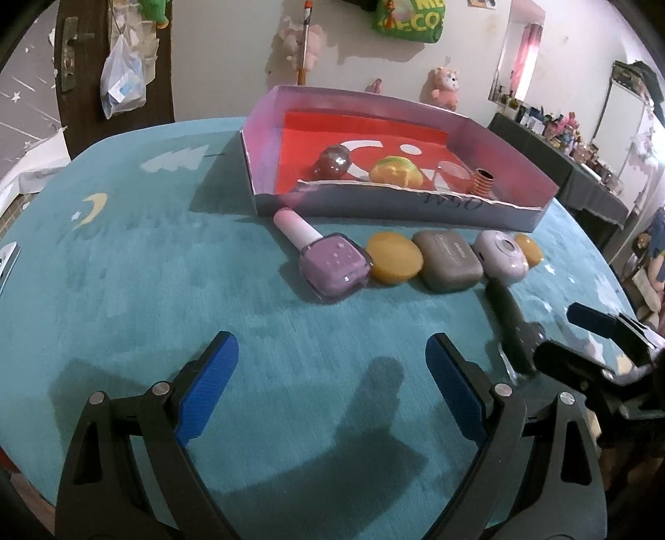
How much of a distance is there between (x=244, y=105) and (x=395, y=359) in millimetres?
1363

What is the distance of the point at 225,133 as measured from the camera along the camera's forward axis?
310 millimetres

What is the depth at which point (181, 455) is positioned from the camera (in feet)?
0.14

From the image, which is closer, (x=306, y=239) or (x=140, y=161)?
(x=306, y=239)

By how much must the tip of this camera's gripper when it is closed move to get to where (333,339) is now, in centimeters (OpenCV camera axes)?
(0.2, 0.4, 0.0)

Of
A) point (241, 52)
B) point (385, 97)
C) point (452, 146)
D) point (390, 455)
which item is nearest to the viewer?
point (390, 455)

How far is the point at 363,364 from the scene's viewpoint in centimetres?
12.3

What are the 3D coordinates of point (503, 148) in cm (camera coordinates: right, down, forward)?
(24.1, -16.2, 26.9)

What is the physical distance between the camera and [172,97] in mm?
936

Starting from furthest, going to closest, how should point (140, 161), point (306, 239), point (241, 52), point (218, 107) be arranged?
point (218, 107) > point (241, 52) > point (140, 161) > point (306, 239)

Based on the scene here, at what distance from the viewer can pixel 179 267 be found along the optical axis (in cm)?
14.9

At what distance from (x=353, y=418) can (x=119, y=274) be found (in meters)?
0.17

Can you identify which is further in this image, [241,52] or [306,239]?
[241,52]

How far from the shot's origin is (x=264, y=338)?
0.13 meters

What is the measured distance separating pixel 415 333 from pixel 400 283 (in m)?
0.04

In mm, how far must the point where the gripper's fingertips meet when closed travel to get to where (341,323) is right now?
10

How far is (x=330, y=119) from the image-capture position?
0.32m

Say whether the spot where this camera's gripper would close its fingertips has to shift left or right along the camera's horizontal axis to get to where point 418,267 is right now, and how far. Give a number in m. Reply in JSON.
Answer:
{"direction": "right", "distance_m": 0.055}

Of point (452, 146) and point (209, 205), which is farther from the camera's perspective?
point (452, 146)

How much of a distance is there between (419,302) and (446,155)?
0.937ft

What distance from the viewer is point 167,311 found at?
126 mm

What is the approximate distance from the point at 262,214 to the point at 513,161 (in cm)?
31.7

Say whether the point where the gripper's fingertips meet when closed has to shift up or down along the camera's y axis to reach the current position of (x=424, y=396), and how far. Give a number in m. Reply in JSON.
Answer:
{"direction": "down", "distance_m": 0.033}

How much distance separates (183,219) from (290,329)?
5.07 inches

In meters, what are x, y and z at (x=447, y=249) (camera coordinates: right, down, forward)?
(0.081, -0.011, 0.164)

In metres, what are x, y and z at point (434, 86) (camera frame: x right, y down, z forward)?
(0.552, -0.950, 1.036)

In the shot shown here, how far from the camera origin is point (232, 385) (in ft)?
0.35
